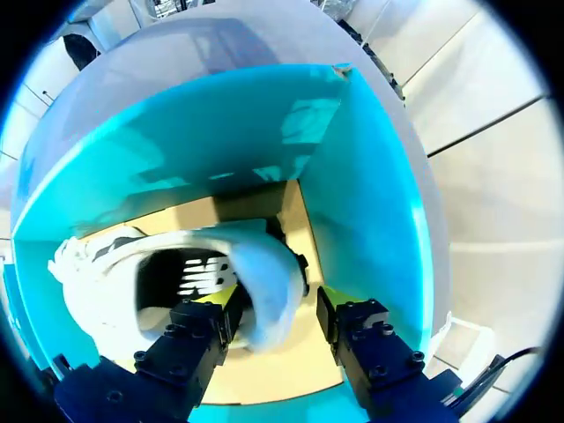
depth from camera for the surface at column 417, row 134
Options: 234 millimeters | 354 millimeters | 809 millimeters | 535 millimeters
234 millimeters

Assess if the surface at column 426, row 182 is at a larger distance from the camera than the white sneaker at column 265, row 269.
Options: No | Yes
Yes

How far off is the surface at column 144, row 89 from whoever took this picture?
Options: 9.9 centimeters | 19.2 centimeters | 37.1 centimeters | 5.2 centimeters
19.2 centimeters

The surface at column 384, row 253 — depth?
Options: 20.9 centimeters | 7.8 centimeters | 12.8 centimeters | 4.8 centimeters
7.8 centimeters

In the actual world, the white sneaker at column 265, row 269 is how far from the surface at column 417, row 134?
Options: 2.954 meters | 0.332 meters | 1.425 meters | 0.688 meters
0.332 meters

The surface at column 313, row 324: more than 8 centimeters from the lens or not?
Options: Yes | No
Yes

